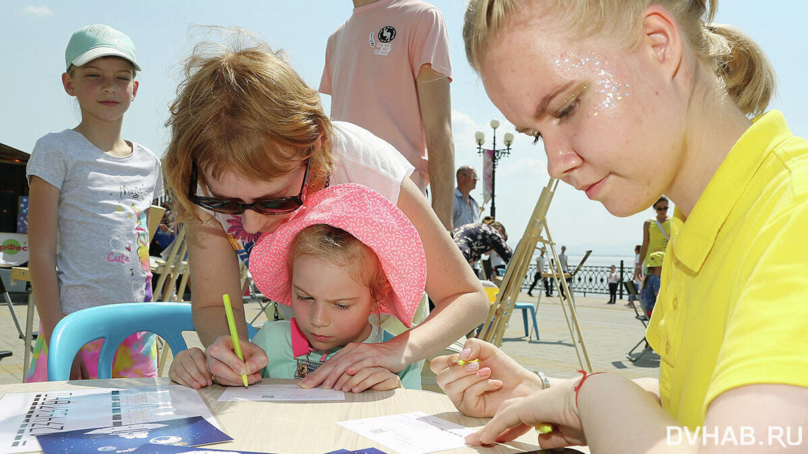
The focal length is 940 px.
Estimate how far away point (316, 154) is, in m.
1.575
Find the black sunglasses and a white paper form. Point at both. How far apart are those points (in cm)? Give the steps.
Black sunglasses: pixel (256, 205), depth: about 154.6 cm
White paper form: pixel (278, 393), depth: about 140.8 cm
Offset in the image plane: about 28.9 cm
Depth offset = 154.6 - 140.8 = 13.8 cm
Distance = sqrt(offset in the image plane^2 + depth offset^2) = sqrt(28.9^2 + 13.8^2) = 32.0 cm
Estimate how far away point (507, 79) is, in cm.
111.5
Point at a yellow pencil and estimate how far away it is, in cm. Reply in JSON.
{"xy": [233, 332], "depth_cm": 146.9}
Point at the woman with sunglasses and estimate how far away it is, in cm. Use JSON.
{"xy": [265, 187], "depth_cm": 154.2}
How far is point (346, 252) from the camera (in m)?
1.602
